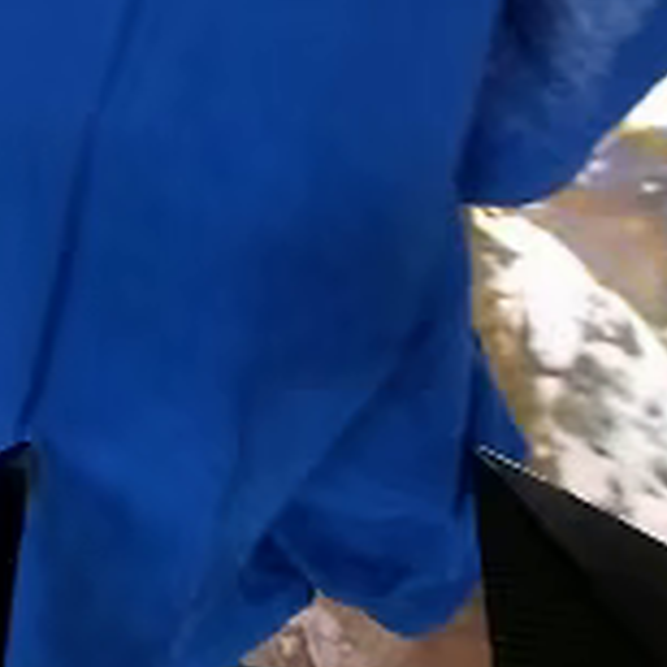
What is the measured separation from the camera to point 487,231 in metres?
0.199

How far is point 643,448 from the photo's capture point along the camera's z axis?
0.647 feet

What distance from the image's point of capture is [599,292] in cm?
19.3

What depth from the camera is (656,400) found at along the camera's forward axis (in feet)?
0.635

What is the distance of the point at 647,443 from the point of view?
19.7cm

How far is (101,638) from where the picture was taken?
0.146m
